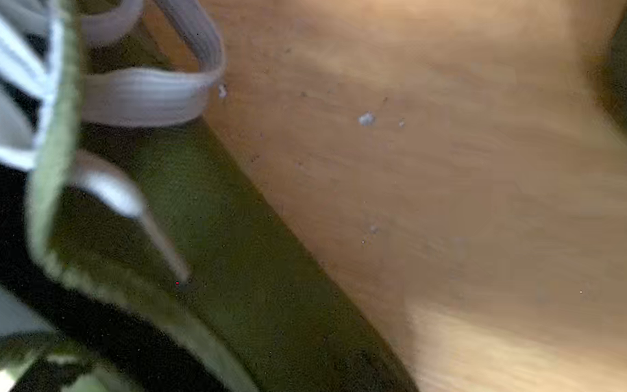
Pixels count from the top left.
Please report the distance between the lens and the point at (562, 273). [mm]
The point at (562, 273) sits about 163 mm away.
Please report the distance between the lens and the point at (609, 29). [mm]
The point at (609, 29) sits about 159 mm away.
Please report the distance between the lens and the point at (402, 14). [mm]
The point at (402, 14) sits about 153 mm away.
Please report the distance between the lens and the point at (604, 256). [mm]
The point at (604, 256) sits about 164 mm away.
Please report the distance between the lens and the point at (450, 325). [mm]
The point at (450, 325) sits about 161 mm away.
